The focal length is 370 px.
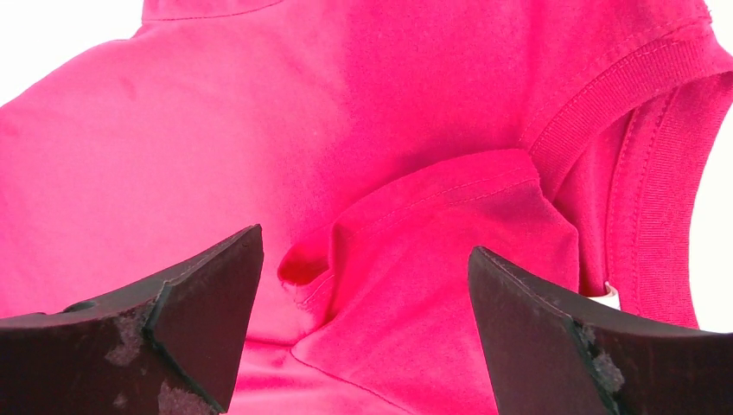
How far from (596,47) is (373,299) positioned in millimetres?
158

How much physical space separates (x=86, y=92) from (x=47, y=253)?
159 millimetres

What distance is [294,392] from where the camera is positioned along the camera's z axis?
25.0cm

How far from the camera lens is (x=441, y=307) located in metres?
0.196

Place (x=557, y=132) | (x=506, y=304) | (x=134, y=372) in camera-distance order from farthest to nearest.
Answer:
1. (x=557, y=132)
2. (x=506, y=304)
3. (x=134, y=372)

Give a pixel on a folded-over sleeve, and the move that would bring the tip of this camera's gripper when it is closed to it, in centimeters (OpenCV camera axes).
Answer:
(449, 225), offset (4.3, -0.9, 3.4)

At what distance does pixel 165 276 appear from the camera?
108mm

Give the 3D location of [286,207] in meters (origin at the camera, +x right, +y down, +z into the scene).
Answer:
(-0.048, -0.001, 0.217)

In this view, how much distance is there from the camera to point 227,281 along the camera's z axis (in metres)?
0.115

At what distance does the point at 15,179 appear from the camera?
0.314 m

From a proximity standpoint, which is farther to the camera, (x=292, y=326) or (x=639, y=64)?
(x=292, y=326)

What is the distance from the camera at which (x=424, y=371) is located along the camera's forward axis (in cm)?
20.8

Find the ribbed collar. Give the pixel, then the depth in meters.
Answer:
(622, 78), 0.143 meters

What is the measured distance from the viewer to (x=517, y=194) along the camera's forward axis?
16.3 centimetres

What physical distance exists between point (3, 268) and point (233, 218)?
0.294m

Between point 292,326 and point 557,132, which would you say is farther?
point 292,326

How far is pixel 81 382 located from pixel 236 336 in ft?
0.214

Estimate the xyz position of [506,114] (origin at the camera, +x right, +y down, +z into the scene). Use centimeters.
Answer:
(6.0, -4.1, 16.3)

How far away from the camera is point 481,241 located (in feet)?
0.587
